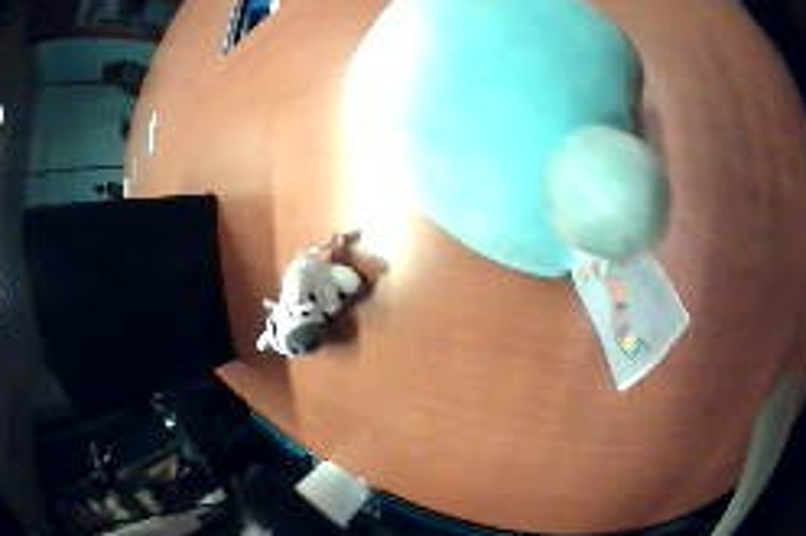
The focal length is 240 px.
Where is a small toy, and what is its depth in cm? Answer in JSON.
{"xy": [320, 284], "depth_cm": 17.0}
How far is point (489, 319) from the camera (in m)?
0.144
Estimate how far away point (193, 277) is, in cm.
30.0
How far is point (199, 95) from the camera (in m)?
0.353
